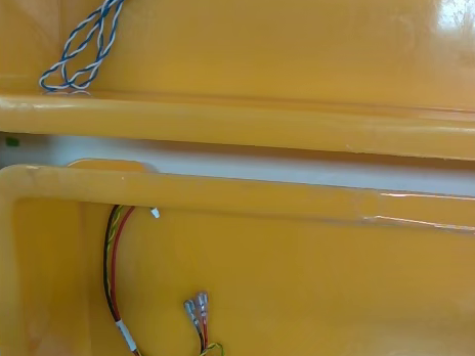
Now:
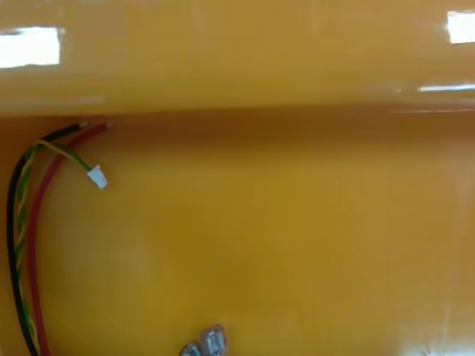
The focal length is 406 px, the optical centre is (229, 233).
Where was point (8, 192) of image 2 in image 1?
[110, 215]
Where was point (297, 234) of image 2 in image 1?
[246, 248]
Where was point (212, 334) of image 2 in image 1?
[201, 294]
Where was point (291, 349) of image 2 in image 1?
[240, 306]
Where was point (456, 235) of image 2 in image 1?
[319, 256]
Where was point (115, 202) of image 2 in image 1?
[161, 225]
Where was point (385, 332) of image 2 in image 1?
[286, 301]
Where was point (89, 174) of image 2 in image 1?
[151, 211]
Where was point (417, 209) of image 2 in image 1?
[302, 242]
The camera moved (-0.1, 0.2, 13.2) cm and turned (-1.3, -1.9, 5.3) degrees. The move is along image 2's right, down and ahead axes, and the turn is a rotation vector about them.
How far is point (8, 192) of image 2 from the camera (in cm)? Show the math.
Same point in image 1: (110, 215)
Lens distortion: small
Corrected for the turn = (110, 215) rotated by (1.3, 1.9, -5.3) degrees = (123, 216)
Disparity in x = 123 - 8 = 115 px
Pixels from centre = 123 - 229 = -106 px
Depth = (focal length * move right - pixels from centre * move ahead) / disparity = (406 * (-0.1) - (-106) * 13.2) / 115 = (-40.6 - (-1399.2)) / 115 = 1358.6 / 115 = 11.8 cm
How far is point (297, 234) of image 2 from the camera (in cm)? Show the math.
Same point in image 1: (246, 248)
Lens distortion: small
Corrected for the turn = (246, 248) rotated by (1.3, 1.9, -5.3) degrees = (260, 237)
Disparity in x = 260 - 297 = -37 px
Pixels from centre = 260 - 229 = 31 px
Depth = (focal length * move right - pixels from centre * move ahead) / disparity = (406 * (-0.1) - 31 * 13.2) / (-37) = (-40.6 - 409.2) / (-37) = -449.8 / (-37) = 12.2 cm
